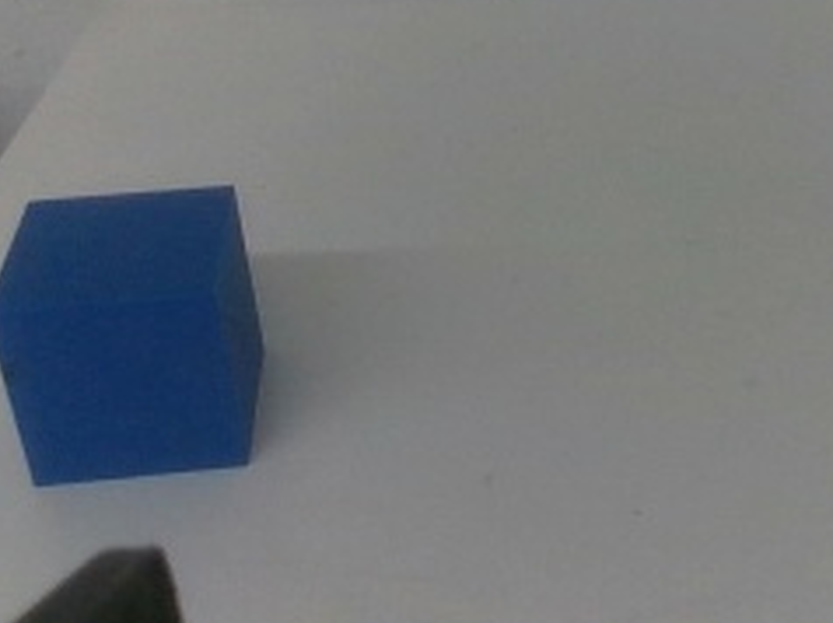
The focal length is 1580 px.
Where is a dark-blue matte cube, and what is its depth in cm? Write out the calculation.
Position in the image: (124, 309)
Endpoints: (110, 197), (138, 472)
Span in the image = sqrt((138 - 110)^2 + (472 - 197)^2) = 276 px
Real span: about 6.9 cm
Distance = focal length * real span / span in the image = 1580 * 6.9 / 276 = 39.5 cm
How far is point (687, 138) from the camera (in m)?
0.526
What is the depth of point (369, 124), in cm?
54.5
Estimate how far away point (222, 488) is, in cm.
38.4
